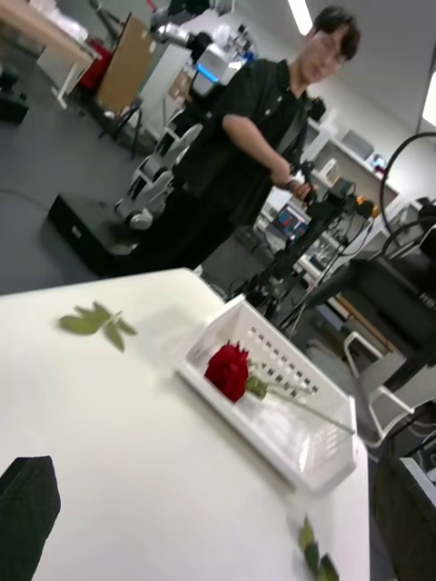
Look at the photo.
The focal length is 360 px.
<question>Check if pixel (267, 487) is closer to camera than pixel (25, 206).
[a] Yes
[b] No</question>
<answer>a</answer>
